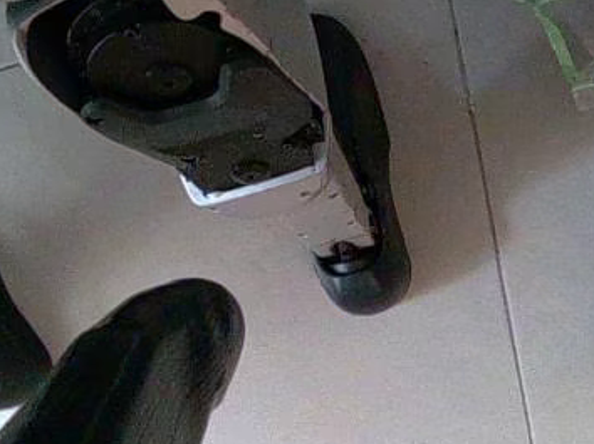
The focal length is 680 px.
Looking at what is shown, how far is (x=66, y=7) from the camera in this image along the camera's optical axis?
17.0 centimetres

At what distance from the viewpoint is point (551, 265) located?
532mm

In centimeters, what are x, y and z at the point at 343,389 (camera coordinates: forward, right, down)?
(56.6, 3.9, 14.1)

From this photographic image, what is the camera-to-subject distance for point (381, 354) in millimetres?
562

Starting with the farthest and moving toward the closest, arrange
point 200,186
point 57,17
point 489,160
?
point 489,160 → point 200,186 → point 57,17

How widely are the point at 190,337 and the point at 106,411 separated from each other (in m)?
0.017

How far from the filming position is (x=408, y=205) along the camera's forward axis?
551 millimetres

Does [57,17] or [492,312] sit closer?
[57,17]

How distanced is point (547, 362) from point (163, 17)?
1.537 feet

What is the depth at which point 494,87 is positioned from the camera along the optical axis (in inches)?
20.65

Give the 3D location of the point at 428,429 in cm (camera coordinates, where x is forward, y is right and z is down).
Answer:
(56.2, 11.1, 17.4)

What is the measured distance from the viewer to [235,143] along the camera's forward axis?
0.760 ft

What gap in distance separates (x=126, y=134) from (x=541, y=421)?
46.1 centimetres

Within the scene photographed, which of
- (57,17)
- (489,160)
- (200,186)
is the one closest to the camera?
(57,17)

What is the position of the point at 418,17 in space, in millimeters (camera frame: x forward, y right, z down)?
(539, 96, -161)

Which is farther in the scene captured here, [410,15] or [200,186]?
[410,15]

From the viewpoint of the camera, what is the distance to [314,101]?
214 mm

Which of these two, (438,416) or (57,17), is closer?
(57,17)

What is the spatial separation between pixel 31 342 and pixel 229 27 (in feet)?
1.580

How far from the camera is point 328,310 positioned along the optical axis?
56.0 cm

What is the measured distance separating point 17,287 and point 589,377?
1.592 feet

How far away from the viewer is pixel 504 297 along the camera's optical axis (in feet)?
1.774

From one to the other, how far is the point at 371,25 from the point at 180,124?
0.367 m
